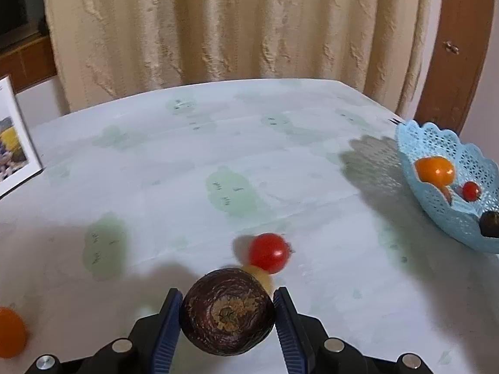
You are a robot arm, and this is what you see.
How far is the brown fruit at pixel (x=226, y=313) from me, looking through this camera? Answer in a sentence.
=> The depth of the brown fruit at pixel (x=226, y=313) is 10.6 cm.
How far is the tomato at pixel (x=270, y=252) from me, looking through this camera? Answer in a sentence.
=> The depth of the tomato at pixel (x=270, y=252) is 17.5 cm.
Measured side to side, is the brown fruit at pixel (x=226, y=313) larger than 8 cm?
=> No
